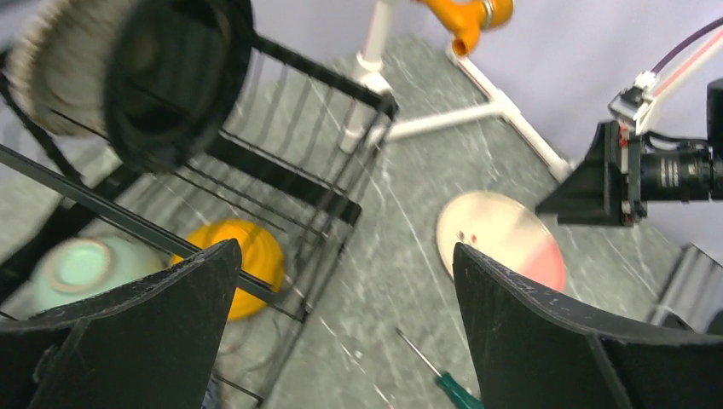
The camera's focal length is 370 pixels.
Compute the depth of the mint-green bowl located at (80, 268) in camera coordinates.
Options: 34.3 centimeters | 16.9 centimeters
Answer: 34.3 centimeters
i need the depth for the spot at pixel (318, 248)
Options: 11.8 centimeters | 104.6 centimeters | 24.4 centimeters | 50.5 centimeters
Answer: 50.5 centimeters
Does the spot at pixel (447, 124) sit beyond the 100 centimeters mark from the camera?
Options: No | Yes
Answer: No
